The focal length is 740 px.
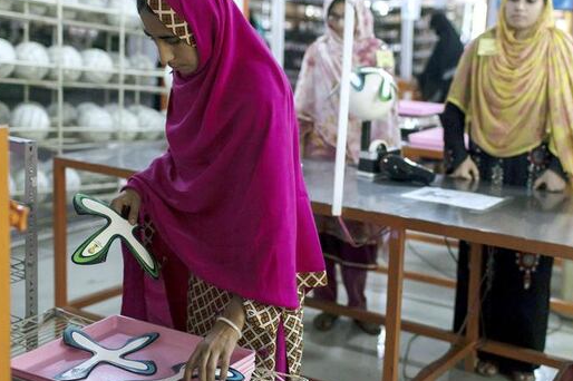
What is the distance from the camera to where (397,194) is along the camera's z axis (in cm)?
252

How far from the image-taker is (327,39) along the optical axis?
130 inches

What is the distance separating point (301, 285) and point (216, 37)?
22.2 inches

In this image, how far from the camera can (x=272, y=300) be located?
1372mm

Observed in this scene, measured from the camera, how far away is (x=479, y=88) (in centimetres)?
271

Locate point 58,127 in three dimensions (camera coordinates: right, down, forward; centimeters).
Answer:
(-137, -38, 449)

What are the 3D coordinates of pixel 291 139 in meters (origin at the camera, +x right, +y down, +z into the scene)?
(0.01, -0.10, 1.42)

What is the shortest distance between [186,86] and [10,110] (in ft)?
11.2

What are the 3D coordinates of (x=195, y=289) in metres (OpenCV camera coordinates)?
(-0.20, 0.21, 1.62)

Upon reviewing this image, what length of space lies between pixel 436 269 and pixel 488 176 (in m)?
1.69

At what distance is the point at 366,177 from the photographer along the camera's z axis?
2.81 meters

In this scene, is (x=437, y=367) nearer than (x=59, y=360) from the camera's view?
No

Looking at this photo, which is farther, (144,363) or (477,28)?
(477,28)

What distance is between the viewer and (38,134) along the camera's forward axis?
442cm

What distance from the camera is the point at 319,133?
10.6 ft

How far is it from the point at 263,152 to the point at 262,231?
145mm

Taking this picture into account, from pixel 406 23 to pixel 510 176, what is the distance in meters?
8.79

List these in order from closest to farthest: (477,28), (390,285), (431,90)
(390,285)
(431,90)
(477,28)

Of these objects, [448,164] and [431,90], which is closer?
[448,164]

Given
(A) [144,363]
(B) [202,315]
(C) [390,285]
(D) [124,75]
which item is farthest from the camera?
(D) [124,75]

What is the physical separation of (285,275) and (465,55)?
1.71 meters

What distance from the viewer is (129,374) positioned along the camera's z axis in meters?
1.26

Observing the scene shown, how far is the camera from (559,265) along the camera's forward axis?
14.7 ft
